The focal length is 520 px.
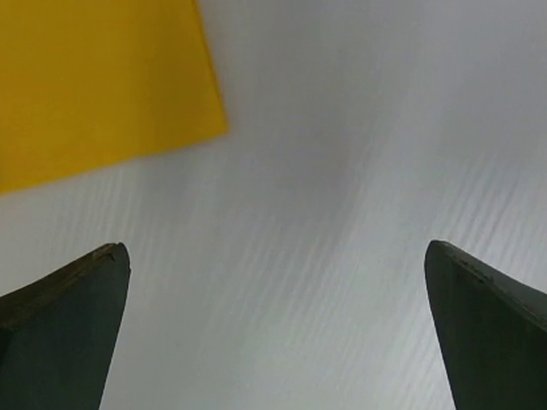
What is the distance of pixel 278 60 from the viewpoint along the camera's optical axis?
197 millimetres

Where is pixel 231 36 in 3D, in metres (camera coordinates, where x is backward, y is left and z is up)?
(-0.197, 0.016, 0.065)

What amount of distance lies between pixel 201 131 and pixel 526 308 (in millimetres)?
143

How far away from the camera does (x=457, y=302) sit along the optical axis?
0.124 meters

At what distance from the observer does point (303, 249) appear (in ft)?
0.703

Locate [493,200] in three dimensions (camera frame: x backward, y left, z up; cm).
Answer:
(-20.5, -8.7, 0.2)

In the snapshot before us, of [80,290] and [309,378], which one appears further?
[309,378]

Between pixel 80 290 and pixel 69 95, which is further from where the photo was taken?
pixel 69 95

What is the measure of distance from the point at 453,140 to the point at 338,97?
4.8 cm

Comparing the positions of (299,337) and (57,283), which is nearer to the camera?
(57,283)

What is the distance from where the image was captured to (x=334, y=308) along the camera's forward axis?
0.220 m

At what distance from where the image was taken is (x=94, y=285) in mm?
123

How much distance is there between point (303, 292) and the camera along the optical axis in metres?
0.219

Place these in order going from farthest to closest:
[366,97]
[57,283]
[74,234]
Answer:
[74,234] → [366,97] → [57,283]

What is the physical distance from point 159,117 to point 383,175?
0.092 metres

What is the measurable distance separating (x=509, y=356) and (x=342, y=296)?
0.123m

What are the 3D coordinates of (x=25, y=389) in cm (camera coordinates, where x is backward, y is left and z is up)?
(-9.1, 4.4, -3.3)

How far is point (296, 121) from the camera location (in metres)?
0.202

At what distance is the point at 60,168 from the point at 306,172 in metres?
0.102

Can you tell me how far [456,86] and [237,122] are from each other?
0.085 m

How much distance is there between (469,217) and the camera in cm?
20.7

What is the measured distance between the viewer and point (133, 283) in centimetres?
22.3

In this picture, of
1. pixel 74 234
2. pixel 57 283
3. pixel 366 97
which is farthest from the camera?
pixel 74 234
